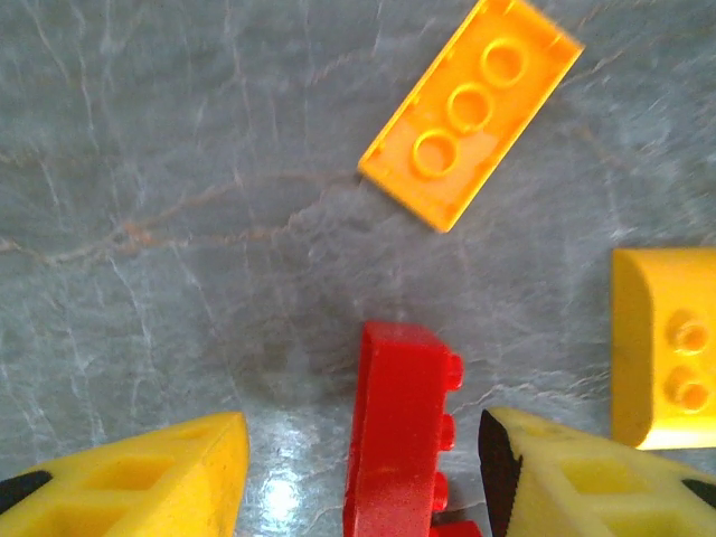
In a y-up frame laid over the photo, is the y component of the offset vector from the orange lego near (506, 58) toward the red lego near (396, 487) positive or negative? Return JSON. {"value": "negative"}
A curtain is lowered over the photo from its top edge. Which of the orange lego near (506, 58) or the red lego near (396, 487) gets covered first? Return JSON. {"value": "the orange lego"}
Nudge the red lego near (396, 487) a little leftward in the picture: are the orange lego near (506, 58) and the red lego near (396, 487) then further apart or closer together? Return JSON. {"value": "further apart"}
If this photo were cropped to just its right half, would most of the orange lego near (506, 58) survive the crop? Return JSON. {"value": "yes"}
